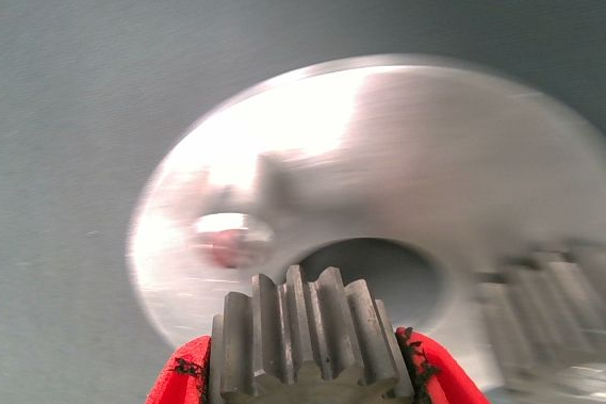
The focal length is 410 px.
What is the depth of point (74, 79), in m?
0.101
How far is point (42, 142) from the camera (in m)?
0.112
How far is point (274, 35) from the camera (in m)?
0.091
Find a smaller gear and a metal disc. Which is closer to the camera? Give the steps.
Smaller gear: pixel (309, 383), depth: about 7.5 cm
Metal disc: pixel (443, 160), depth: about 10.1 cm
Depths: 7.5 < 10.1
Answer: smaller gear
